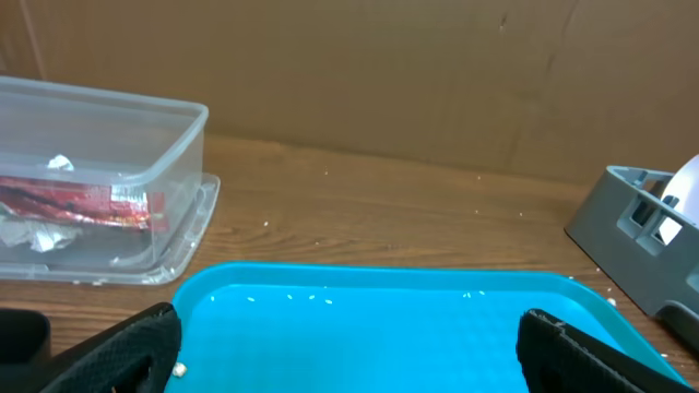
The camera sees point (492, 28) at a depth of 52.4 cm.
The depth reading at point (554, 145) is 62.7 cm.
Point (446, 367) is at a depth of 28.1 cm.
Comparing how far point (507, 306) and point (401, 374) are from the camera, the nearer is point (401, 374).
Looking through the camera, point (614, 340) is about 33.5 cm away.
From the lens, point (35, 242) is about 29.2 cm away.
